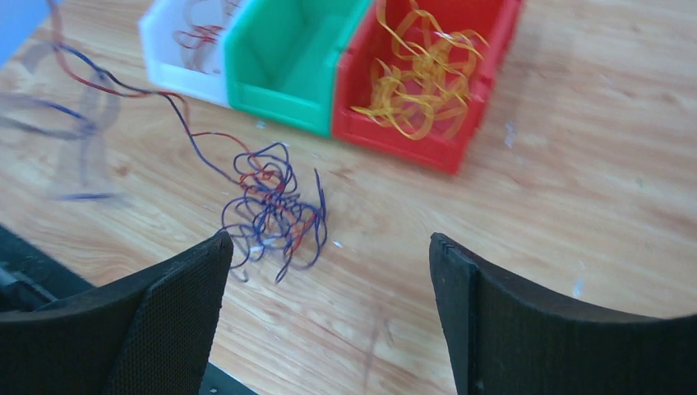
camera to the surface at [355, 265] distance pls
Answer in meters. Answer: approximately 0.307 meters
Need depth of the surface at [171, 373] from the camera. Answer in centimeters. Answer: approximately 9.6 centimeters
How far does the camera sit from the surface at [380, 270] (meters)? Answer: approximately 0.301 meters
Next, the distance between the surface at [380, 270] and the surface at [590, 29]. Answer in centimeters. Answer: approximately 31.7 centimeters
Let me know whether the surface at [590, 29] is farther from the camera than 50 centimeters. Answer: no
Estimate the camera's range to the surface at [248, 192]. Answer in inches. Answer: approximately 14.1 inches
